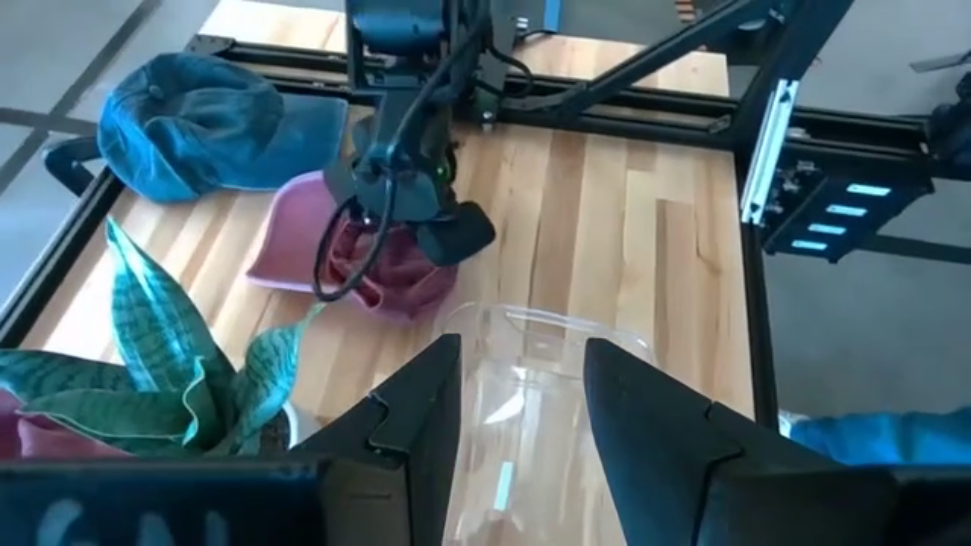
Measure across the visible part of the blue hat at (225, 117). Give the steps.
Real span ~ 15.9 cm
Edges: (199, 196), (242, 69)
Span in pixels = sqrt((242 - 199)**2 + (196 - 69)**2) = 134 px
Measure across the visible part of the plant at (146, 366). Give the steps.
Real span ~ 9.8 cm
Edges: (115, 446), (180, 285)
Span in pixels = sqrt((180 - 115)**2 + (446 - 285)**2) = 174 px
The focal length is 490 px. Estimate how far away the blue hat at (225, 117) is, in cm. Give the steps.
Distance from the camera = focal length * real span / span in pixels = 490 * 15.9 / 134 = 58.1 cm
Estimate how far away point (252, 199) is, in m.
0.58
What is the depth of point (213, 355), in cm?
31.7
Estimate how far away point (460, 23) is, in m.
0.34
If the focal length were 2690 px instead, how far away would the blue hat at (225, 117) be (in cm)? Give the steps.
Distance from the camera = focal length * real span / span in pixels = 2690 * 15.9 / 134 = 319.2 cm
